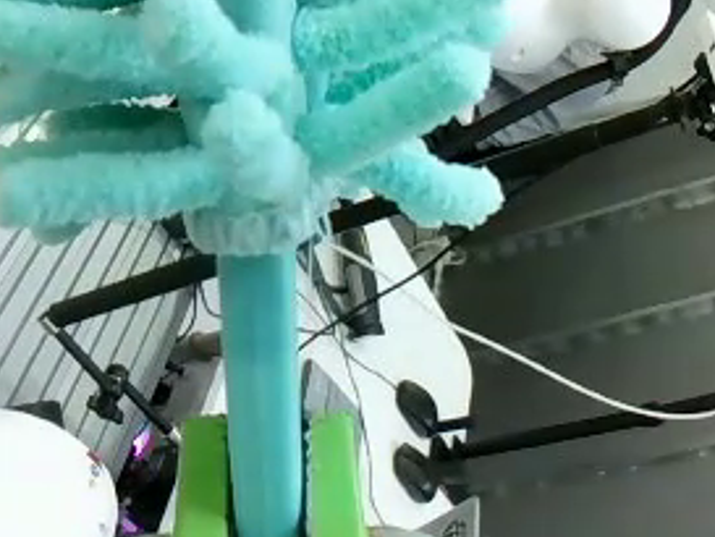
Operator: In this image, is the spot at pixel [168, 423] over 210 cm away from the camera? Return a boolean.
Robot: False
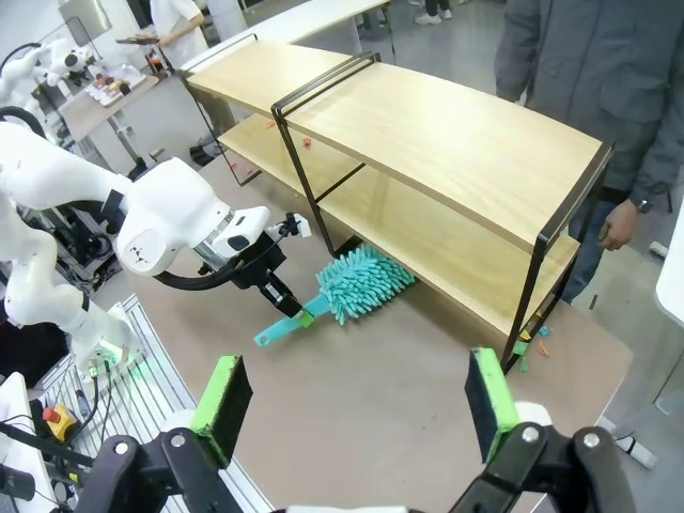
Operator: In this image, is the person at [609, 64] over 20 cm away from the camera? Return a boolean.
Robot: True
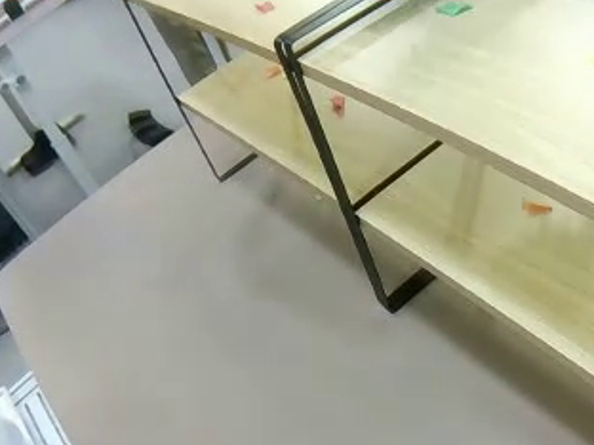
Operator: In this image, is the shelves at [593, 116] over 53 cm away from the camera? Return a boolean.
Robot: False
